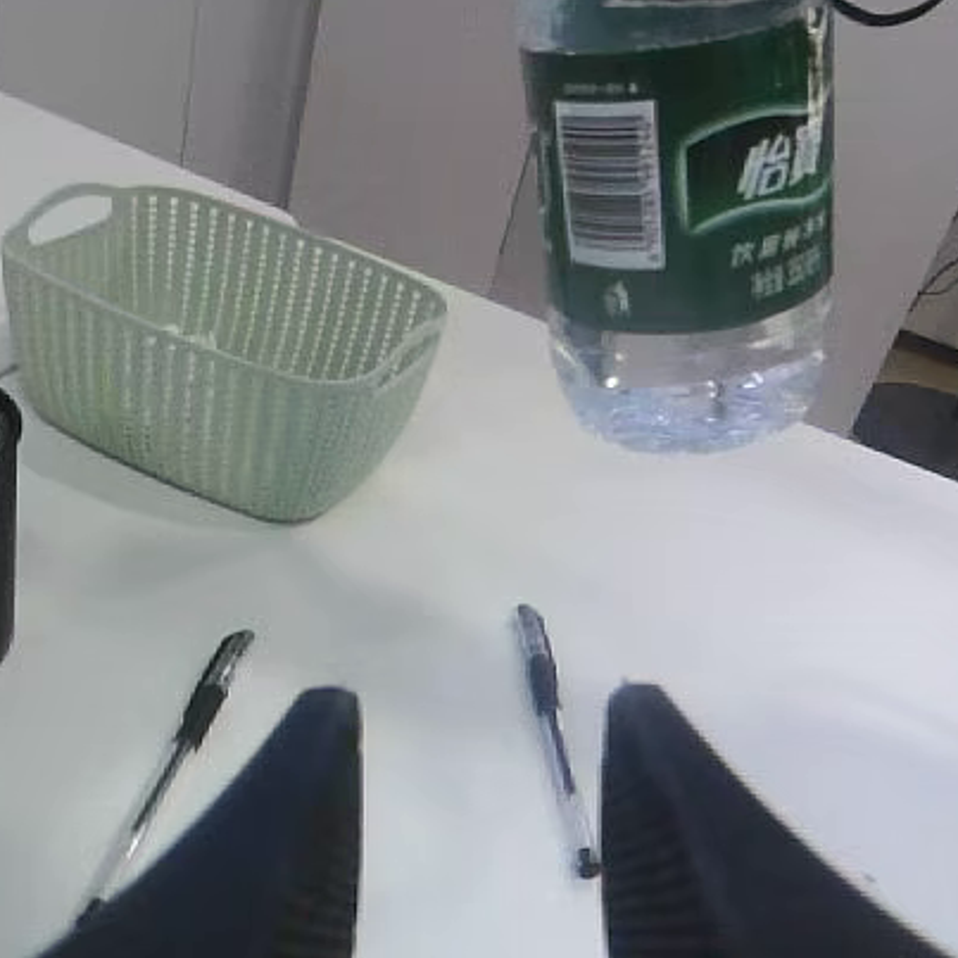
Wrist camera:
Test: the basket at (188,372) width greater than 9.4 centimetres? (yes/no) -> Yes
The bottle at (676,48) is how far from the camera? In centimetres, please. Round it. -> ~26 centimetres
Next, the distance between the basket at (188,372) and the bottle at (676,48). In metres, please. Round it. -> ~0.33 metres
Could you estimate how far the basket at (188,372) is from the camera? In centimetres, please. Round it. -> ~54 centimetres
